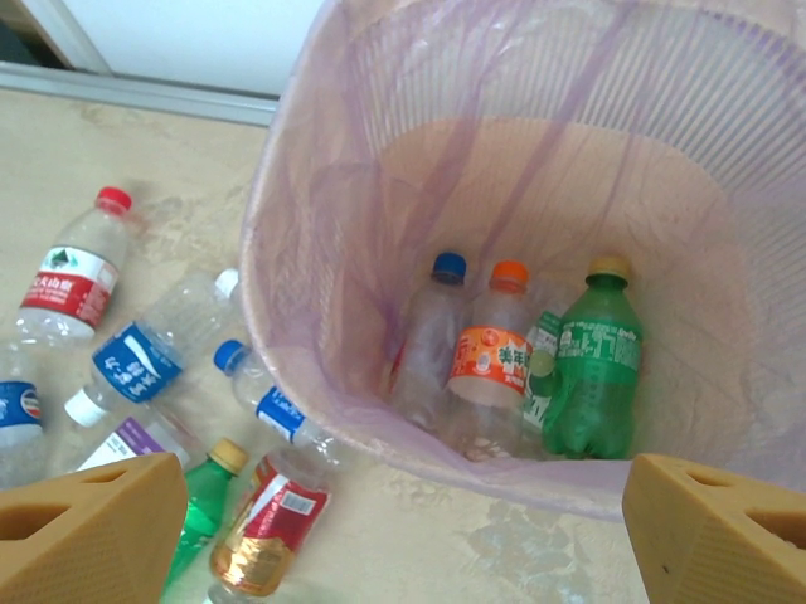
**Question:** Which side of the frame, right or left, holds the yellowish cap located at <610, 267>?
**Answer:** right

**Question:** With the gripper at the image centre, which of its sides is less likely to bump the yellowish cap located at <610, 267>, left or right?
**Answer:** left

